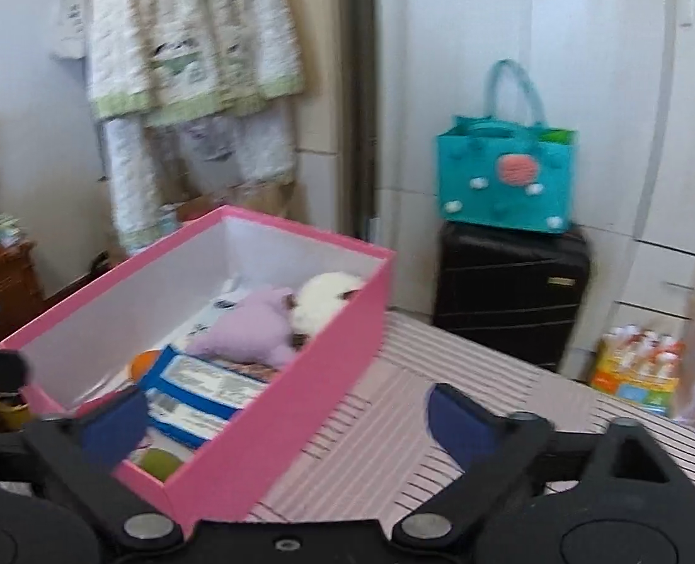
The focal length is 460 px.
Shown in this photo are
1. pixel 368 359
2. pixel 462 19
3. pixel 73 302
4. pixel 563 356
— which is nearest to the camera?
pixel 73 302

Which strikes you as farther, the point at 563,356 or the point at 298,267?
the point at 563,356

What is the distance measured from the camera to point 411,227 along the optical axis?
1.263 metres

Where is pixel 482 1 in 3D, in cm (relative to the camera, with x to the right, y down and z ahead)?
(32.5, -62.6, 89.5)

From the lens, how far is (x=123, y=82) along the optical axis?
82.6 cm

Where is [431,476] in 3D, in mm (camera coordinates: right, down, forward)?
(71, 154, 350)

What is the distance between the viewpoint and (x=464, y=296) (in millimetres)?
1038

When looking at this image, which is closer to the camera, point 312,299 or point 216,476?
point 216,476

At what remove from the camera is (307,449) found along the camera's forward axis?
37.0 centimetres

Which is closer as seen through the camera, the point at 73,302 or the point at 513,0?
the point at 73,302

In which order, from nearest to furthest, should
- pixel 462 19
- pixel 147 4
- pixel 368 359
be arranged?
1. pixel 368 359
2. pixel 147 4
3. pixel 462 19

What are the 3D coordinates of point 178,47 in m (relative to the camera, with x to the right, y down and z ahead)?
(-0.356, -0.521, 0.894)

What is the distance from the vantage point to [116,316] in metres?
0.401

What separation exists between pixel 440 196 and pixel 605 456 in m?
0.963

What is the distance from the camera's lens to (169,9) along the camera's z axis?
85.3cm

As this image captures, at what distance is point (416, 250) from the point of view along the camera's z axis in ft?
4.250

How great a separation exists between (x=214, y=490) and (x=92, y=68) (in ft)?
2.969

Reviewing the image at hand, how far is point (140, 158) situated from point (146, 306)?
69.7cm

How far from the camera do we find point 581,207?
1.053 meters

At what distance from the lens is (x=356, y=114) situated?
1294mm

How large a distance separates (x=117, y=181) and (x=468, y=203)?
799mm

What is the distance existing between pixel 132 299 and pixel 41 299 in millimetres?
874

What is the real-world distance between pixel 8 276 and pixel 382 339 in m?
0.990
